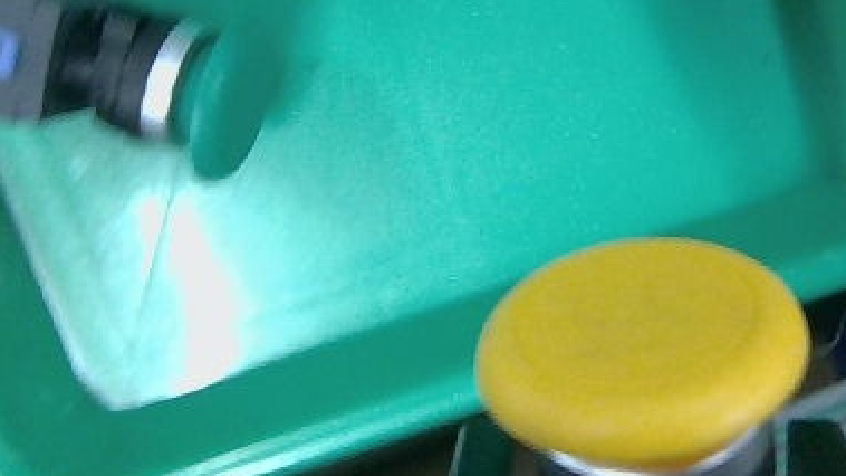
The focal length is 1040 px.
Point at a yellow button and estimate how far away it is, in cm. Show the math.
Position in the image: (637, 354)
Edge pixels: (478, 355), (806, 355)
Size in the image = 806 - 478 = 328 px
Actual size ~ 4.1 cm
Distance = focal length * actual size / size in the image = 1040 * 4.1 / 328 = 13.0 cm
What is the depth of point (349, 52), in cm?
26.0
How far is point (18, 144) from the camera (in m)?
0.258
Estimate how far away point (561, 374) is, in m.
0.125
